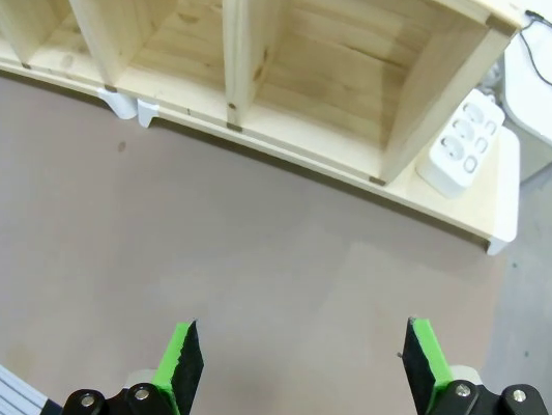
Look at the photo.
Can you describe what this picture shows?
A gripper with two green and black fingers is open above a plain brownish-grey surface, facing a light wooden shelf unit with empty compartments and a white power strip at its right end.
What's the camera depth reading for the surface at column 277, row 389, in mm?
412 millimetres
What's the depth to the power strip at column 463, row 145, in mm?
447 millimetres
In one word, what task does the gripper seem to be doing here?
Unclear
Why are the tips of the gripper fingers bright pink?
They aren't pink; the gripper fingers are bright green and black.
